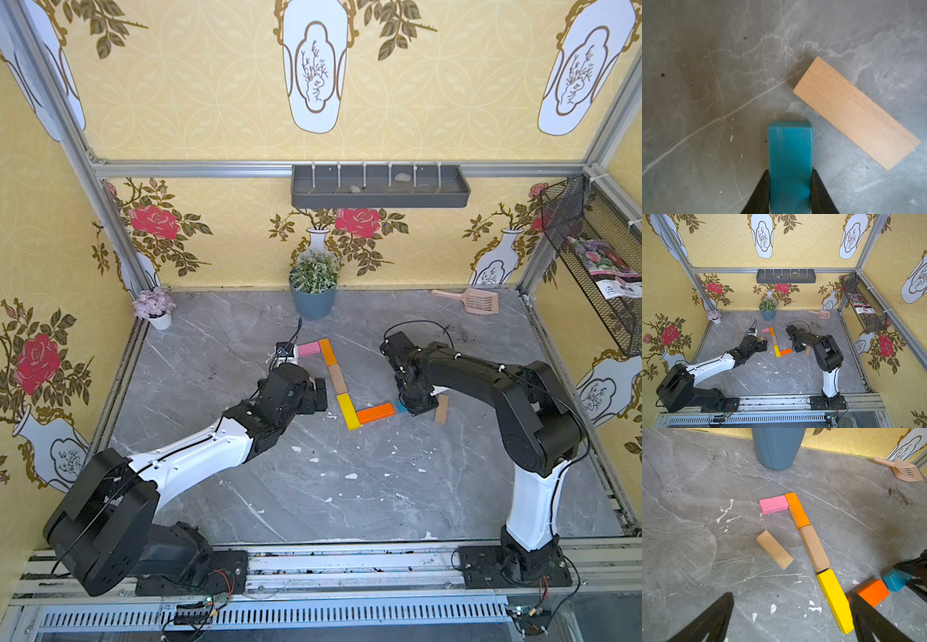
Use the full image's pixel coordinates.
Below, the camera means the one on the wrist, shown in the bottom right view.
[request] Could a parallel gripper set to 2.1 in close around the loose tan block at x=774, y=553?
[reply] Yes
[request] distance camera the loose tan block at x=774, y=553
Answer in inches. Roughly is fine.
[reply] Estimated at 9 in.
